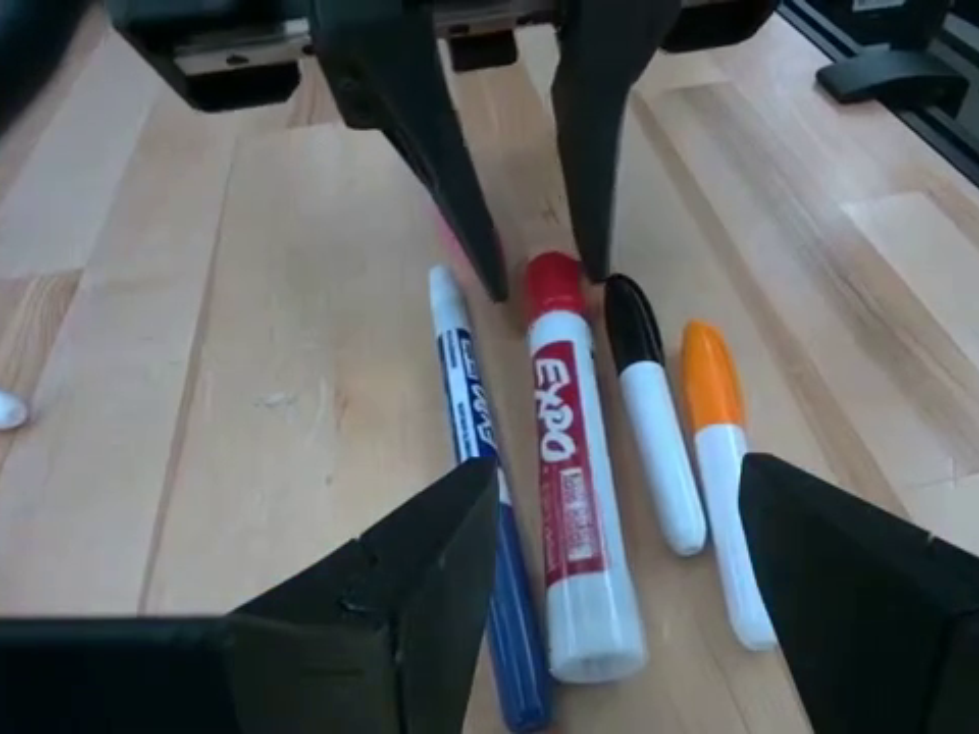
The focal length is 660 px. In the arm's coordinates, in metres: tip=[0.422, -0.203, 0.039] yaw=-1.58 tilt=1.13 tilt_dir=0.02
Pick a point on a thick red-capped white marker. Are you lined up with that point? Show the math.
Thick red-capped white marker: at (572, 508)
Where the gripper would land if lowered vertically: (628, 573)
Gap right in the picture: about -0.010 m
Gap up in the picture: about 0.015 m
Picture right, in the arm's axes = (cos(yaw), sin(yaw)) = (cos(-1.58), sin(-1.58)) = (-0.009, -1.000)
Picture up, in the arm's axes = (-sin(yaw), cos(yaw)) = (1.000, -0.009)
Move = gap right * picture right + gap up * picture up = -0.010 * (-0.009, -1.000) + 0.015 * (1.000, -0.009) = (0.015, 0.010) m
New position = tip + move = (0.422, -0.203) + (0.015, 0.010) = (0.437, -0.193) m
Distance to move = sqrt(0.015^2 + 0.010^2) = 0.018 m
Lined up (within 0.02 m)? 0.018 < 0.02, so yes
